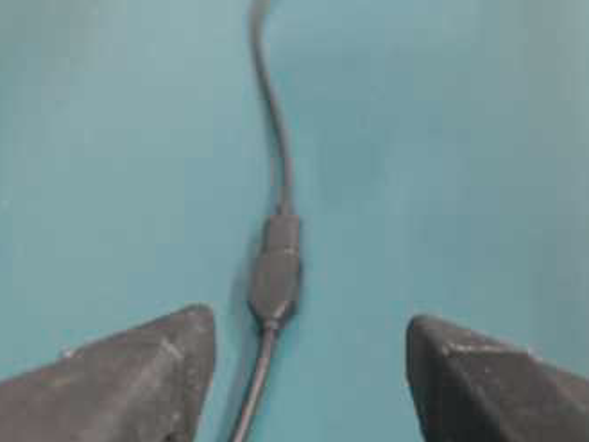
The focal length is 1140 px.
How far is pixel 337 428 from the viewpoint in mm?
386

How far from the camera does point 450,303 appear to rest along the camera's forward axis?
424 millimetres

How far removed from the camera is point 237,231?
44.5 centimetres

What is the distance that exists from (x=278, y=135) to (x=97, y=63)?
0.090 meters

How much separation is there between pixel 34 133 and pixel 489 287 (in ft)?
0.644

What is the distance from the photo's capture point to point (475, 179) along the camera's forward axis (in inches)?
18.38

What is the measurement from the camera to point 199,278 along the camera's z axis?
0.428m

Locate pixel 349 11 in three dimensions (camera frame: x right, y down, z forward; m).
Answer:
(0.026, -0.098, 0.536)

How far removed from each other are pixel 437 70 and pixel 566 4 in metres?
0.083

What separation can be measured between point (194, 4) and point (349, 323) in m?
0.193

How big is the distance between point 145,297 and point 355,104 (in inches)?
5.33

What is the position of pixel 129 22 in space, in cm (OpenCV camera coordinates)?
(-7.5, -9.0, 52.4)

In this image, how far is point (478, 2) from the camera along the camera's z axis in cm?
54.4

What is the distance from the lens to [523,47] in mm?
525

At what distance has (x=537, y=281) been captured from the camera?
0.432m

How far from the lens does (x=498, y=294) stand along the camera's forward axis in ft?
1.404

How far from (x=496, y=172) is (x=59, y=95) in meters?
0.188

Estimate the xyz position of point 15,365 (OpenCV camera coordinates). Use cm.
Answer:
(-9.8, 5.1, 39.7)
